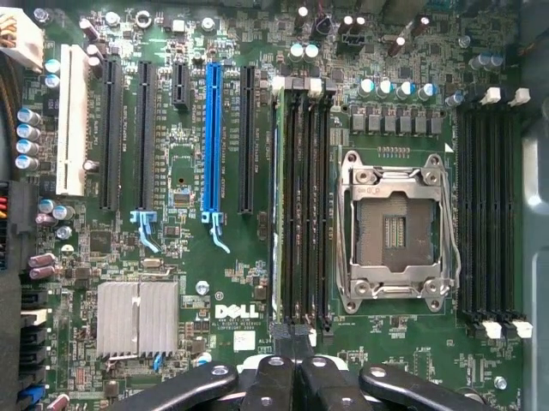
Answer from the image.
the surface at (453, 83) depth from viewpoint (centimeters): 22.5
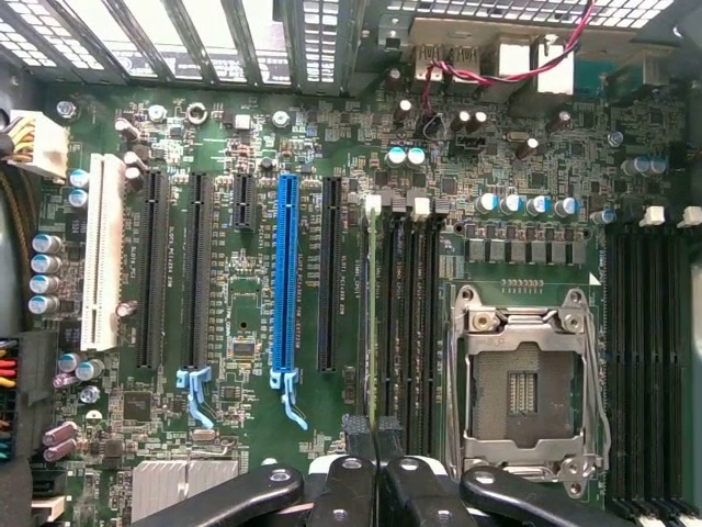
the surface at (373, 107) depth from viewpoint (centimeters): 21.3
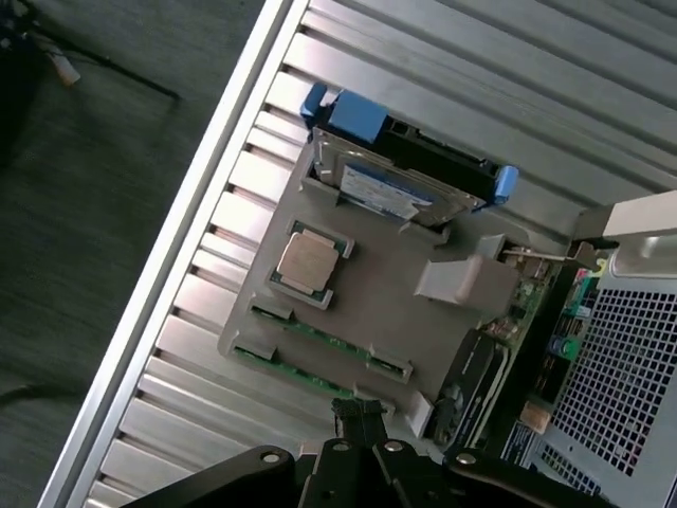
the surface at (80, 61) depth from viewpoint (centimeters): 123.5
